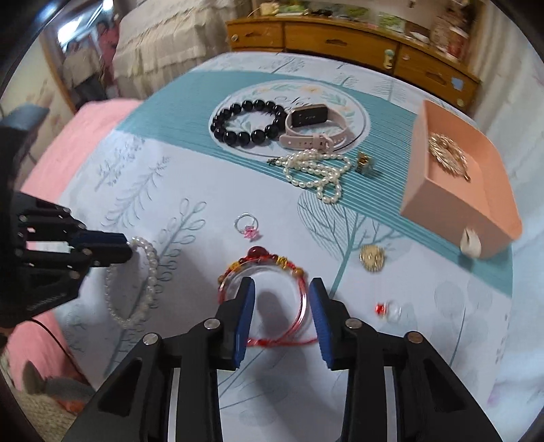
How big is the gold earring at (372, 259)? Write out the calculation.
True span ≈ 2.0 cm
Opposite edges: (372, 244), (372, 272)
Apparent span = 272 - 244 = 28 px
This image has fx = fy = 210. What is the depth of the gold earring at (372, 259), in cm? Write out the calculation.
Depth = focal length × true span / apparent span = 210 × 2.0 / 28 = 15.0 cm
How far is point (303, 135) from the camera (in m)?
0.178
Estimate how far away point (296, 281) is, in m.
0.138
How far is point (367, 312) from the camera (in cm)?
12.6
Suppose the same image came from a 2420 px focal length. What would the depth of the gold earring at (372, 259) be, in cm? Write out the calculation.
Depth = focal length × true span / apparent span = 2420 × 2.0 / 28 = 172.9 cm
